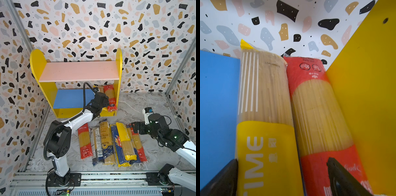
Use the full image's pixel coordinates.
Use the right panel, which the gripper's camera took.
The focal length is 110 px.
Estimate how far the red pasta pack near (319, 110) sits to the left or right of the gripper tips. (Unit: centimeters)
5.2cm to the right, roughly.

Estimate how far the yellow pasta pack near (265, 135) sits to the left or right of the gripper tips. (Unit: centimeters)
1.9cm to the left, roughly.

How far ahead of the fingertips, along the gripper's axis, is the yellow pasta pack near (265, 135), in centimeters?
2.7cm in the pointing direction.

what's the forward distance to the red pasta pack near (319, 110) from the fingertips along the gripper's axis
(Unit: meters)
The red pasta pack near (319, 110): 0.073m.

